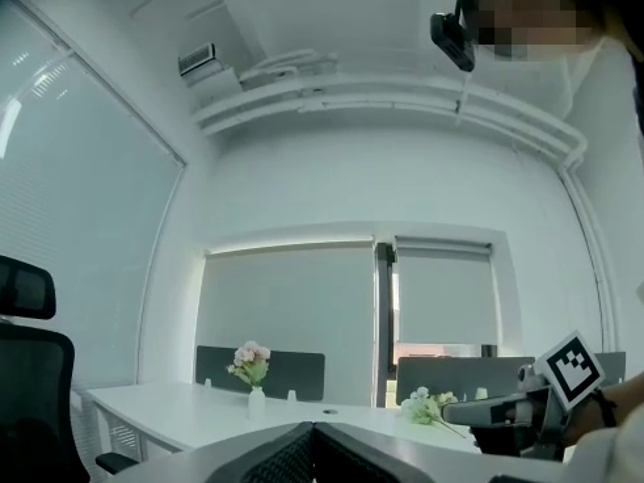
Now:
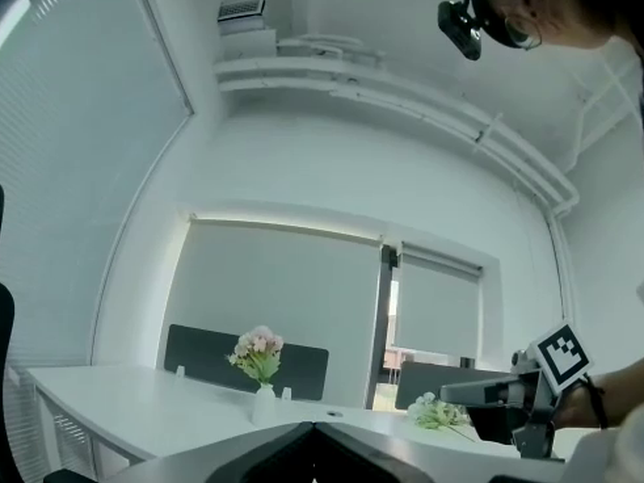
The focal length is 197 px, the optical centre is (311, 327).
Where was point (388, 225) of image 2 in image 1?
[378, 223]
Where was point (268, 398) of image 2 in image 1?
[258, 400]
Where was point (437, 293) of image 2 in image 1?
[442, 281]
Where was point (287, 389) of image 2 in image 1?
[292, 391]
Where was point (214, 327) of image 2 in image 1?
[227, 344]
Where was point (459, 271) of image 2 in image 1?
[465, 252]
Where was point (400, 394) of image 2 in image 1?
[400, 390]
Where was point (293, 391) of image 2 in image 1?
[297, 393]
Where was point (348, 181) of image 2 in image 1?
[330, 192]
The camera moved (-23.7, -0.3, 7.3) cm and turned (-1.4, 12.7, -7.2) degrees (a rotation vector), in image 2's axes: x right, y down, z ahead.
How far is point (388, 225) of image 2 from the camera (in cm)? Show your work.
Same point in image 1: (378, 223)
Lens distortion: too large to triangulate
Estimated depth ≈ 102.3 cm
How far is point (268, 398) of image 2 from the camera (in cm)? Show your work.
Same point in image 1: (258, 400)
Lens distortion: small
With the camera's turn undone = (258, 400) rotated by (1.4, -12.7, 7.2) degrees = (199, 391)
Disparity in x = 199 - 268 = -69 px
Pixels from centre = 199 - 311 = -112 px
Depth = (focal length × move right - pixels from centre × move ahead) / disparity = (197 × (-23.7) - (-112) × 7.3) / (-69) = (-4668.9 - (-817.6)) / (-69) = -3851.3 / (-69) = 55.8 cm
